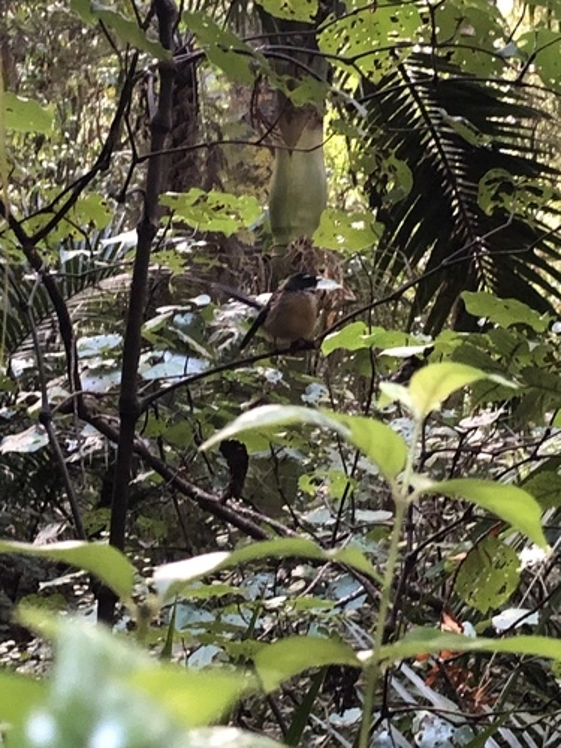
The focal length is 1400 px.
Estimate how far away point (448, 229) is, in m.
2.049
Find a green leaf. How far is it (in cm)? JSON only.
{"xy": [253, 552], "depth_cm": 71.3}
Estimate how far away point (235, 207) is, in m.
1.559
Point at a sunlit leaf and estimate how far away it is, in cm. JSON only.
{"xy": [223, 48], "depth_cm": 124.2}
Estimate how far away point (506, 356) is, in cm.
140.1
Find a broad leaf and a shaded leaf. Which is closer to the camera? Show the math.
Broad leaf: pixel (488, 575), depth ≈ 140.7 cm
Shaded leaf: pixel (498, 503), depth ≈ 70.1 cm
Depths: 70.1 < 140.7
Closer to the camera: shaded leaf
